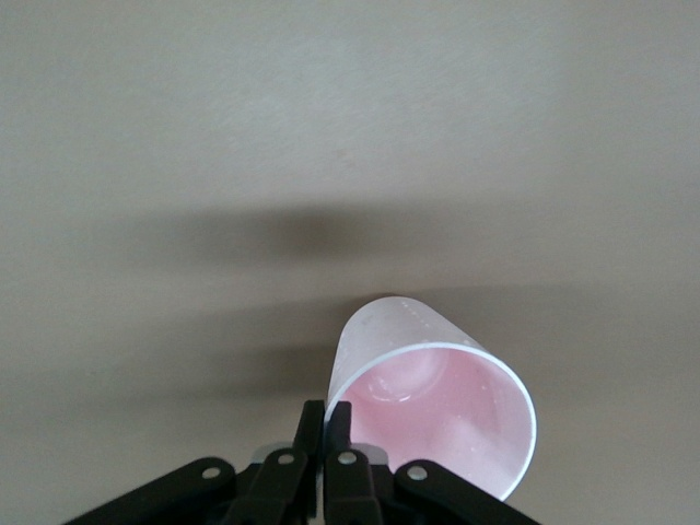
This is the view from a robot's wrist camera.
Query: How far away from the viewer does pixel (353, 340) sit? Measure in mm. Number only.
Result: 188
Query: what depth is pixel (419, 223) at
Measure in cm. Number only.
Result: 22.5
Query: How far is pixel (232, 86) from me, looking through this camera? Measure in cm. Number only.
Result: 20.3
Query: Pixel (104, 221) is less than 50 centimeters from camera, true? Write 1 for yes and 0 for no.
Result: 1
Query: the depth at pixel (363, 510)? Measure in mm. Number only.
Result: 89
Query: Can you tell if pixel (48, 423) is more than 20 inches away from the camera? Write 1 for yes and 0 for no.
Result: 0
